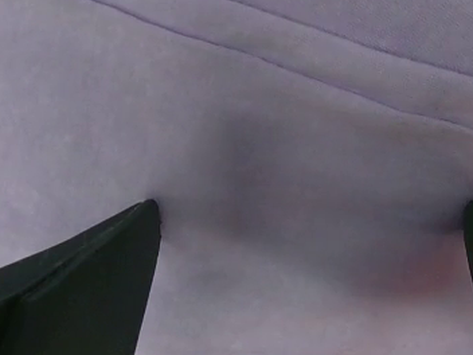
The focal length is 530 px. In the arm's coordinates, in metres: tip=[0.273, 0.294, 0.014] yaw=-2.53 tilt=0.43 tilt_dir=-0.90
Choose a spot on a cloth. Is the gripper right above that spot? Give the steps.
Cloth: pixel (319, 35)
Going straight down, the gripper lands at: (311, 209)
Error right in the picture ≈ 0.002 m
Error up in the picture ≈ 0.051 m
Picture right, in the arm's axes = (cos(yaw), sin(yaw)) = (cos(-2.53), sin(-2.53)) = (-0.819, -0.574)
Picture up, in the arm's axes = (-sin(yaw), cos(yaw)) = (0.574, -0.819)
Move = error right × picture right + error up × picture up = 0.002 × (-0.819, -0.574) + 0.051 × (0.574, -0.819) = (0.028, -0.043) m
Target = tip + move = (0.273, 0.294) + (0.028, -0.043) = (0.301, 0.251) m
Length of the move = √(0.028² + (-0.043)²) = 0.051 m
Lined up (within 0.02 m)? 0.051 ≥ 0.02, so no
